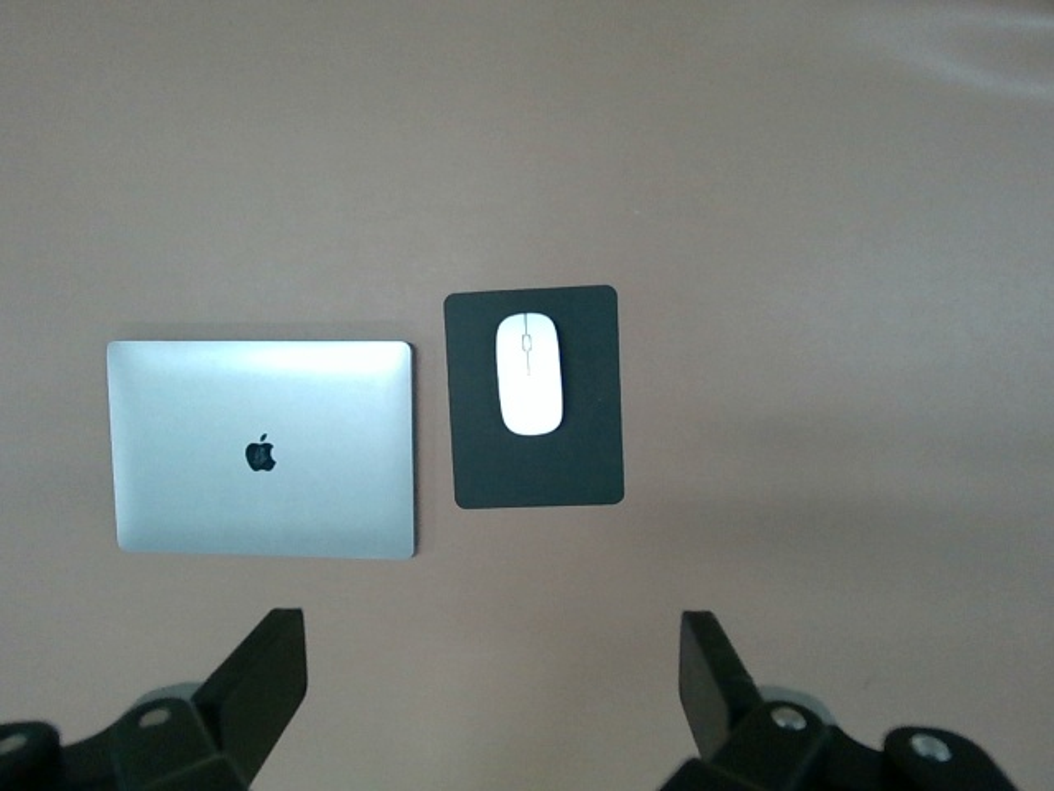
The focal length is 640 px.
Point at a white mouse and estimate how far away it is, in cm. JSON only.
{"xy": [524, 345], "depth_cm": 59.7}
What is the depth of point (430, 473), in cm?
62.1
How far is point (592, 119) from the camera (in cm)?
58.5
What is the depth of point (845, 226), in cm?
58.1
